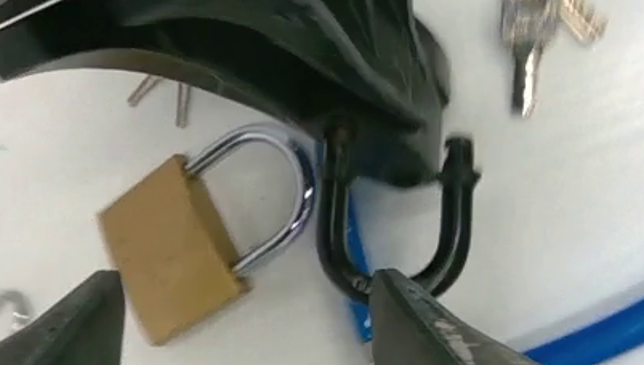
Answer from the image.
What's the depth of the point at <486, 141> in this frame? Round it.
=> 10 inches
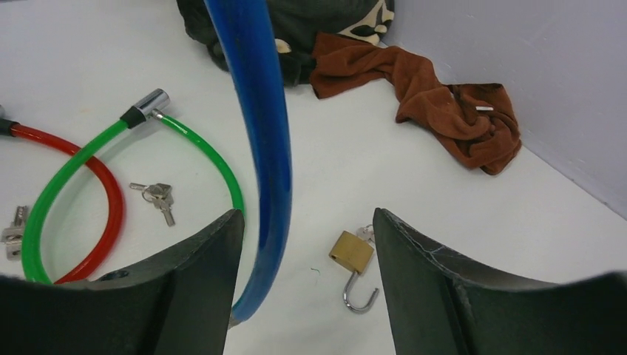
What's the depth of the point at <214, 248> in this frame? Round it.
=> 4 inches
